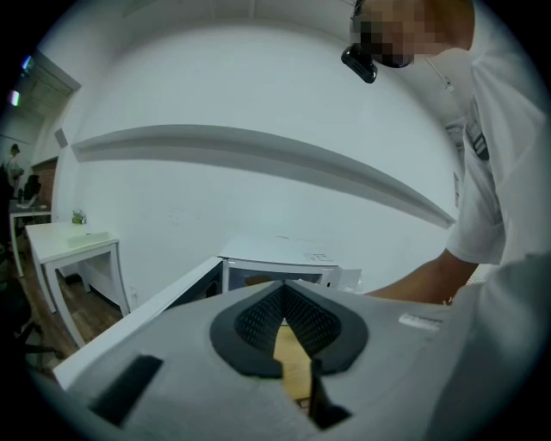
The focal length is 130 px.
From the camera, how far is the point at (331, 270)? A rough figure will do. About 0.37 meters.
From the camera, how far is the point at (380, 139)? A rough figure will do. About 0.63 meters.
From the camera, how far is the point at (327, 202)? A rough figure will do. About 0.77 meters.
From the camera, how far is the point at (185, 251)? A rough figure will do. About 0.67 meters.
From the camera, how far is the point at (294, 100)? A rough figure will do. About 0.54 meters.
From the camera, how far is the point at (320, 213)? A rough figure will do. About 0.77 meters.
